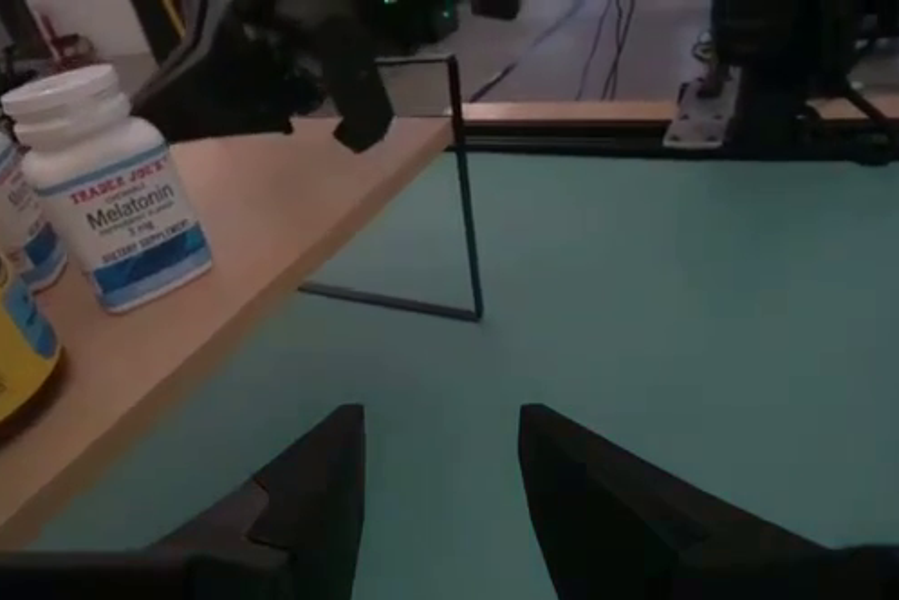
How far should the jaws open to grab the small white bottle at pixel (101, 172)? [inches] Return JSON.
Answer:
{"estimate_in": 2.0}
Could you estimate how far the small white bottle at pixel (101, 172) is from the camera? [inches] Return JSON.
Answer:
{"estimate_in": 8.4}
